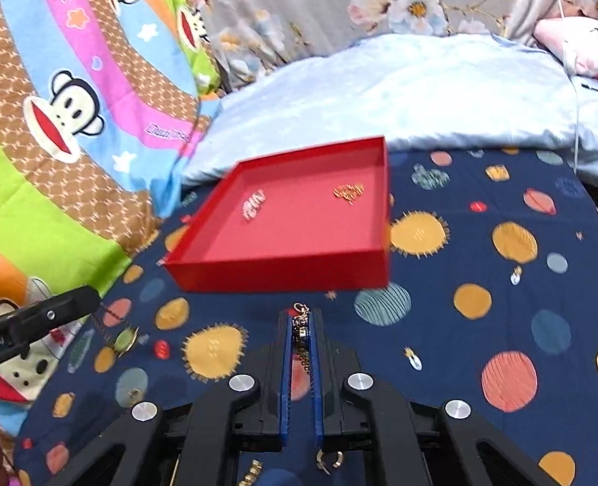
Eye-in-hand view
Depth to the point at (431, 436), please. about 6.1 cm
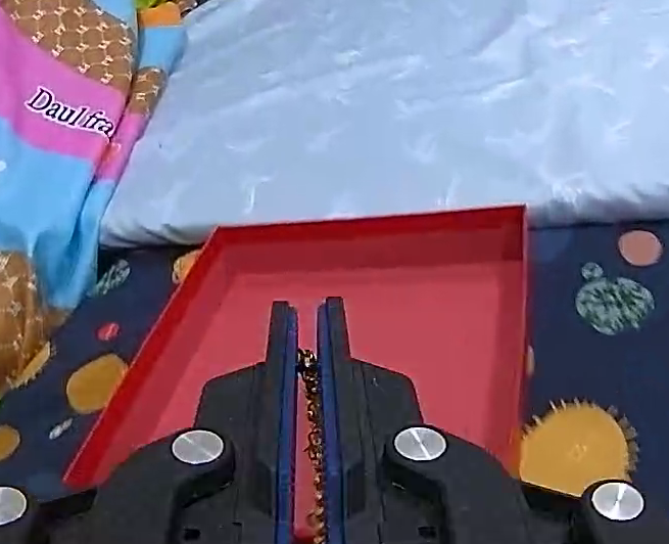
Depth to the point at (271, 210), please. about 51.7 cm
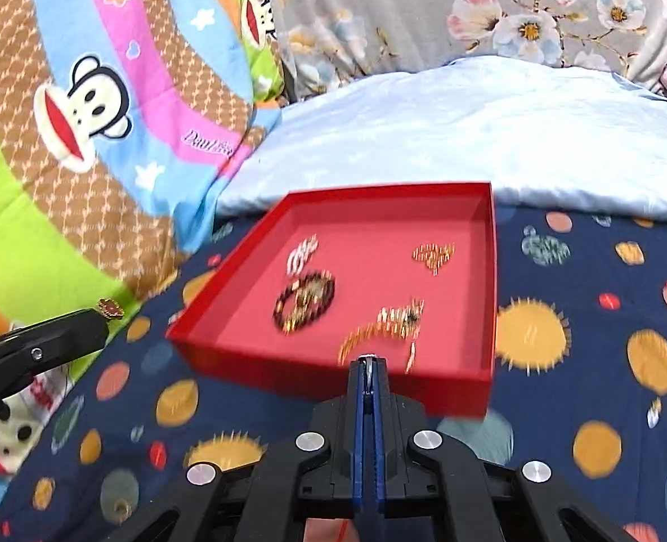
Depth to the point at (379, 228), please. about 39.0 cm
